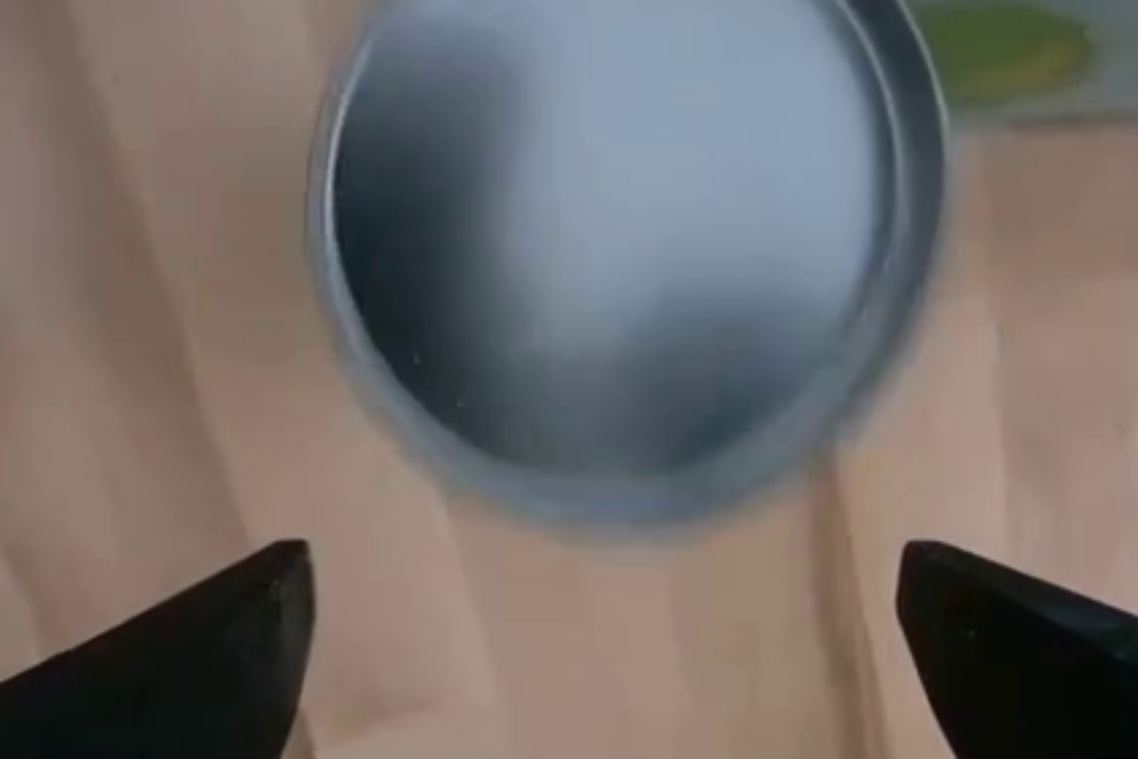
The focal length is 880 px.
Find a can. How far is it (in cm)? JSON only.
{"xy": [630, 162], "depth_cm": 8.0}
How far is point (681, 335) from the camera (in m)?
0.085
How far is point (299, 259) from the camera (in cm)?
17.3
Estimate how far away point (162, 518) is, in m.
0.181
